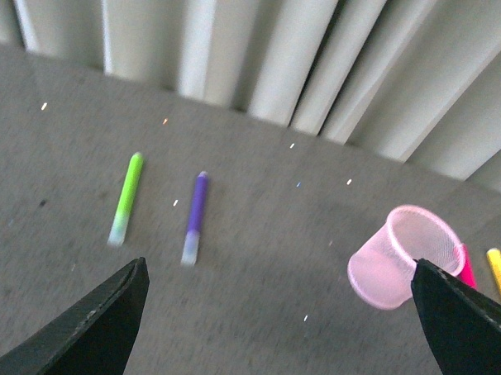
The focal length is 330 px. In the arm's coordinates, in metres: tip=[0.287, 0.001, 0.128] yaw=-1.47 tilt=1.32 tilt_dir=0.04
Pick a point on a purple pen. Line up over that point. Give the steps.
Purple pen: pixel (201, 185)
Where the gripper would land: below the image
Error right in the image ≈ -0.018 m
Error up in the image ≈ 0.264 m
Image right, in the arm's axes = (cos(yaw), sin(yaw)) = (cos(-1.47), sin(-1.47)) = (0.101, -0.995)
Image up, in the arm's axes = (-sin(yaw), cos(yaw)) = (0.995, 0.101)
Move = error right × image right + error up × image up = -0.018 × (0.101, -0.995) + 0.264 × (0.995, 0.101) = (0.261, 0.045) m
New position = tip + move = (0.287, 0.001) + (0.261, 0.045) = (0.548, 0.046) m
Length of the move = √(0.261² + 0.045²) = 0.265 m
Lined up before moving (within 0.02 m)? 0.265 ≥ 0.02, so no
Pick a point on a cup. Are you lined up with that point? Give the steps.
Cup: pixel (423, 230)
Where the gripper would land: below the image
Error right in the image ≈ 0.243 m
Error up in the image ≈ 0.195 m
Image right, in the arm's axes = (cos(yaw), sin(yaw)) = (cos(-1.47), sin(-1.47)) = (0.101, -0.995)
Image up, in the arm's axes = (-sin(yaw), cos(yaw)) = (0.995, 0.101)
Move = error right × image right + error up × image up = 0.243 × (0.101, -0.995) + 0.195 × (0.995, 0.101) = (0.219, -0.222) m
New position = tip + move = (0.287, 0.001) + (0.219, -0.222) = (0.506, -0.221) m
Length of the move = √(0.219² + (-0.222)²) = 0.312 m
Lined up (within 0.02 m)? 0.312 ≥ 0.02, so no
